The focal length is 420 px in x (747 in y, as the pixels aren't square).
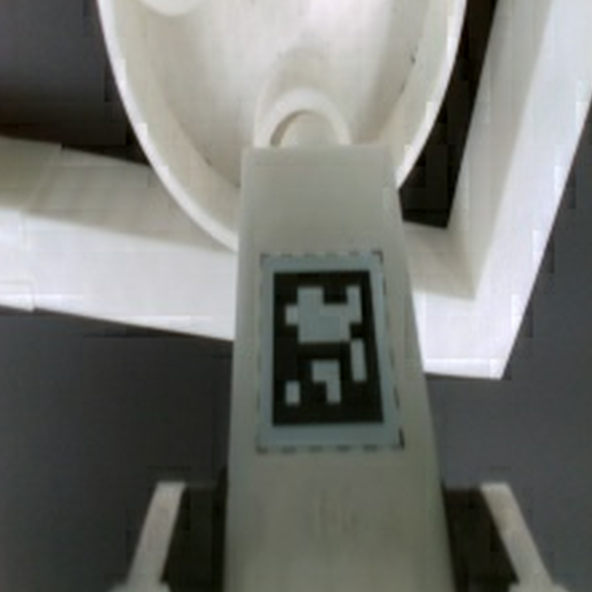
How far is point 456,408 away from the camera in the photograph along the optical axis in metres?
0.206

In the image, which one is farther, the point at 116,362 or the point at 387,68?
the point at 116,362

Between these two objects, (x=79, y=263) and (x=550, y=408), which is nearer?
(x=79, y=263)

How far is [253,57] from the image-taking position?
0.463ft

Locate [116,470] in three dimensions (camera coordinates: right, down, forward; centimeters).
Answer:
(-8.8, 4.8, 21.0)

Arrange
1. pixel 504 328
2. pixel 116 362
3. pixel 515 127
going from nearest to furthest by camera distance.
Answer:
pixel 515 127 → pixel 504 328 → pixel 116 362

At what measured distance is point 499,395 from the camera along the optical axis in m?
0.204

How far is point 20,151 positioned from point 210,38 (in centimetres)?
7.3

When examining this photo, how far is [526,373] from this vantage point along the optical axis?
0.658ft

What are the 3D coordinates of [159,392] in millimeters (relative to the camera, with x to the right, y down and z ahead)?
(-63, 25, 196)

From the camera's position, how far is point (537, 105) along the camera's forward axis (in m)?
0.128

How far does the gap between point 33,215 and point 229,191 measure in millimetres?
61

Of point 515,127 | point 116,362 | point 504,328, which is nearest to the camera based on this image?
point 515,127

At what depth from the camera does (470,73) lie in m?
0.154

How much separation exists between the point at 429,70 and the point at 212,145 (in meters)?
0.074

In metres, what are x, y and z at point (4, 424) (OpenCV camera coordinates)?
(-0.136, 0.034, 0.199)

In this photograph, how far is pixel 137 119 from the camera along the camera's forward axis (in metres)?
0.127

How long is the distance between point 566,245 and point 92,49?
19.1 centimetres

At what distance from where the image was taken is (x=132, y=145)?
0.520ft

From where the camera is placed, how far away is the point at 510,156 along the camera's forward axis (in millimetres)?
134

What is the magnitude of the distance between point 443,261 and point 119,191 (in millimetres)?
119

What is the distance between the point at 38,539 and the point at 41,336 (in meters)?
0.078
